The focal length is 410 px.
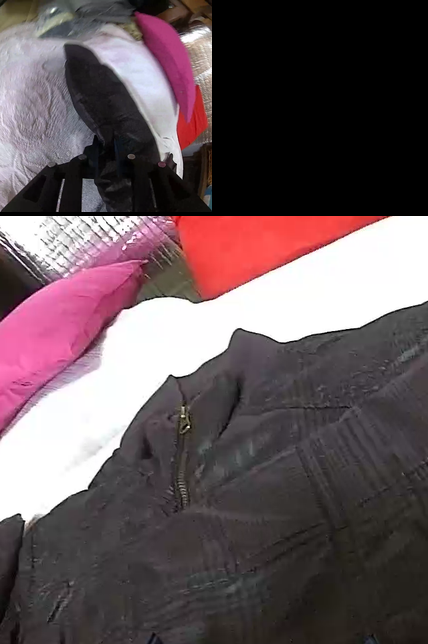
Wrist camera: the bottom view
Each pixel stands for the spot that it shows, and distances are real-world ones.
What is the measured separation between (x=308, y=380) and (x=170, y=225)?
0.72 m

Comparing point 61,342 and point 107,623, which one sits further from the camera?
point 61,342

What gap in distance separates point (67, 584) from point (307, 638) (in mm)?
222

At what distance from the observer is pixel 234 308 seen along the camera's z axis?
0.50m

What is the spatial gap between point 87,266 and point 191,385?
690 mm

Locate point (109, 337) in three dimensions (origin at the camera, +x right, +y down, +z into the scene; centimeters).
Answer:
(-15.3, -13.9, 58.2)

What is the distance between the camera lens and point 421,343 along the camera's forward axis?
194 mm

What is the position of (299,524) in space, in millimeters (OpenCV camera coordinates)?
(37, 41, 173)

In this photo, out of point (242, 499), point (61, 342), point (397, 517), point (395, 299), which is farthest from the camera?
point (61, 342)

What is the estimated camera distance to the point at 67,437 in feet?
1.81

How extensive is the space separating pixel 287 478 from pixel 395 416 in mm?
61

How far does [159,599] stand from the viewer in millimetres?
202

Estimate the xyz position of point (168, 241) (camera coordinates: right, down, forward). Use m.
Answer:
(-0.108, -0.425, 0.845)

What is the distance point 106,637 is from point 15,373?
439 millimetres

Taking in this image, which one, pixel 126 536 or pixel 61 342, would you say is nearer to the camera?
pixel 126 536

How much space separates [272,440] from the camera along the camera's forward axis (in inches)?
9.08

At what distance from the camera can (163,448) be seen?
321 mm

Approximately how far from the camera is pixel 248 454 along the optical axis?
9.36 inches

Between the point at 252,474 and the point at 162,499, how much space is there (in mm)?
81

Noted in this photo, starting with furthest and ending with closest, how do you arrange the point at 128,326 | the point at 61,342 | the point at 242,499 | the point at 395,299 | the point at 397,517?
the point at 128,326
the point at 61,342
the point at 395,299
the point at 242,499
the point at 397,517

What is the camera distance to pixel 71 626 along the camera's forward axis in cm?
25.1

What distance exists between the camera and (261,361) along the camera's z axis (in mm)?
309

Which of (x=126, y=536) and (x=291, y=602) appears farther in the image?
(x=126, y=536)
